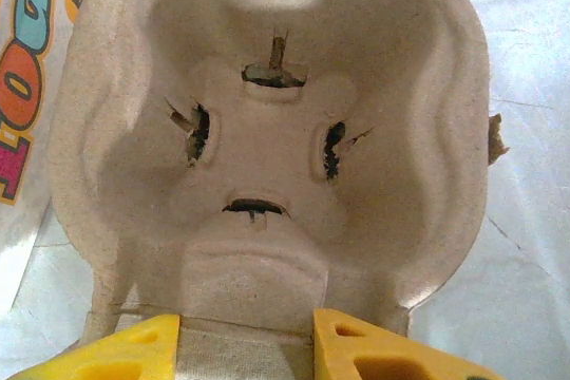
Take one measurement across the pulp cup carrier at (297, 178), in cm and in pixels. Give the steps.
Actual size ≈ 10.1 cm
Endpoints: (51, 178), (487, 178)
Apparent size = 487 − 51 = 436 px
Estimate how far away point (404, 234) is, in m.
0.102
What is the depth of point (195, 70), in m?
0.138
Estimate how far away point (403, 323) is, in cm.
9.1
